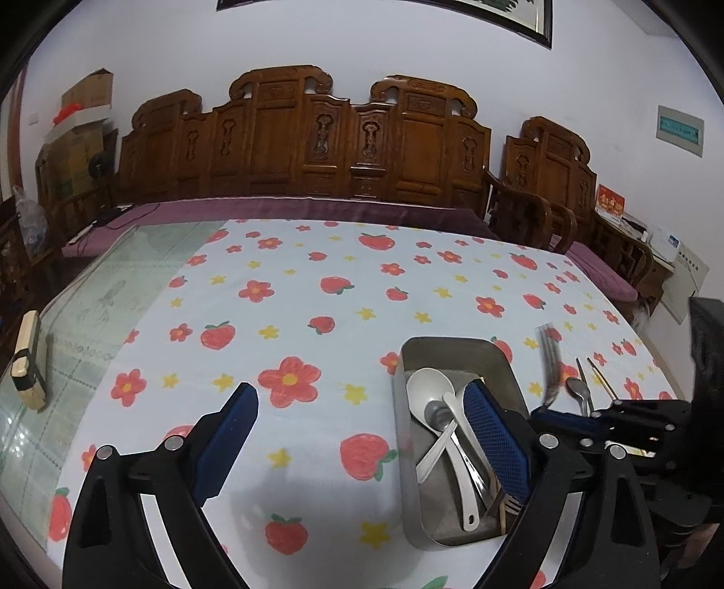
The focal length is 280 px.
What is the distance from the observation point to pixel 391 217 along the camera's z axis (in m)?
1.047

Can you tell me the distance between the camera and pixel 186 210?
1.023 meters

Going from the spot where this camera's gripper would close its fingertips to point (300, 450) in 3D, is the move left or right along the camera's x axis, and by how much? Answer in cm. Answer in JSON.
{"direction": "left", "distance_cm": 5.7}

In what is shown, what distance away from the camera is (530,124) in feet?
3.384

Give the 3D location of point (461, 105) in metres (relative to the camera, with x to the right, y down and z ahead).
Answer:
(0.489, -0.992, 1.032)

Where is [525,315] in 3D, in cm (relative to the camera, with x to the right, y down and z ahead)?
(29.0, 1.3, 43.2)

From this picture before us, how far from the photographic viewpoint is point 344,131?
1.100 meters

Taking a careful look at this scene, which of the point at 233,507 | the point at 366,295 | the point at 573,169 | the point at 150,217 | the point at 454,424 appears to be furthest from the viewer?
the point at 573,169

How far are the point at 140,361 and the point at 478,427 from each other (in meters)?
0.383

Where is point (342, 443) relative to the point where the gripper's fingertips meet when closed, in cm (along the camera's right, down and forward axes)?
(-1.8, 9.4, 11.2)

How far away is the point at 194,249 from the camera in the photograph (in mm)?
515

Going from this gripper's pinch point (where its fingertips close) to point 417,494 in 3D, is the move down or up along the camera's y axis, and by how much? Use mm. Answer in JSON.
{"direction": "down", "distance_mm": 95}

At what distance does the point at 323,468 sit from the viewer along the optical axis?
220 millimetres

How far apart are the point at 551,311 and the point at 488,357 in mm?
278

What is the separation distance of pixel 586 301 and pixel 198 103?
5.942 ft

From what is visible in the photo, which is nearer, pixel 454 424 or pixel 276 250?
pixel 454 424

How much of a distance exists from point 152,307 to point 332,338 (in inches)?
12.03

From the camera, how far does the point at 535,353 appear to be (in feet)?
1.175

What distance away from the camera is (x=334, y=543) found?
0.164 m

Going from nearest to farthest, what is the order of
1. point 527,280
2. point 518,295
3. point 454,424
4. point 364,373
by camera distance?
1. point 454,424
2. point 364,373
3. point 518,295
4. point 527,280

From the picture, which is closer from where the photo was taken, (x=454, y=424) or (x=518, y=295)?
(x=454, y=424)

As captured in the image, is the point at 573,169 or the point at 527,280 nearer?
the point at 527,280

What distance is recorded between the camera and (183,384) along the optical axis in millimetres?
265

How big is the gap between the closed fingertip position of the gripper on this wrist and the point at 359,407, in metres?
0.161

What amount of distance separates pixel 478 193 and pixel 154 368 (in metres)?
1.414

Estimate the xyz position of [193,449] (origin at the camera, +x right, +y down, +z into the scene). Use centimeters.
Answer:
(-5.1, 4.3, 6.6)

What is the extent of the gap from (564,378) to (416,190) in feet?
3.639
